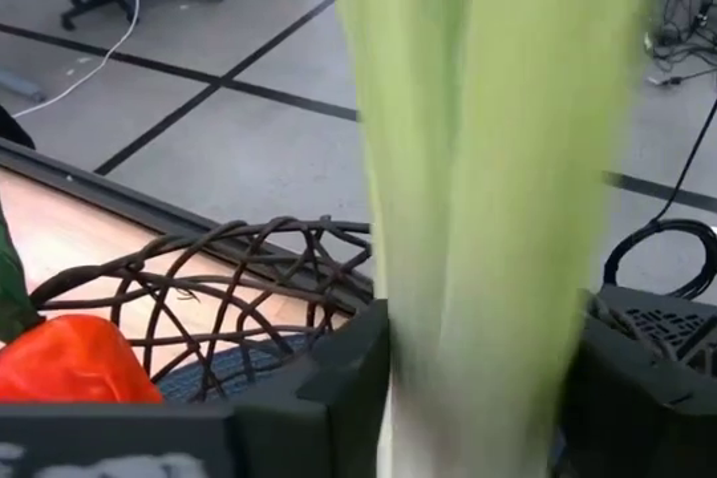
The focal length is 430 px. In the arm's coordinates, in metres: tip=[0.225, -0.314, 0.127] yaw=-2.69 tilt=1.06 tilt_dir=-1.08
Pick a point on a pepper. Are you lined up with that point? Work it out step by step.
Pepper: at (69, 363)
Where the gripper would land if it went straight down: (462, 314)
Error right in the image ≈ -0.129 m
Error up in the image ≈ 0.002 m
Image right, in the arm's axes = (cos(yaw), sin(yaw)) = (cos(-2.69), sin(-2.69)) = (-0.900, -0.436)
Image up, in the arm's axes = (-sin(yaw), cos(yaw)) = (0.436, -0.900)
Move = error right × image right + error up × image up = -0.129 × (-0.900, -0.436) + 0.002 × (0.436, -0.900) = (0.117, 0.054) m
Target = tip + move = (0.225, -0.314) + (0.117, 0.054) = (0.342, -0.260) m
Distance to move = √(0.117² + 0.054²) = 0.129 m
Lined up (within 0.02 m)? 0.129 ≥ 0.02, so no
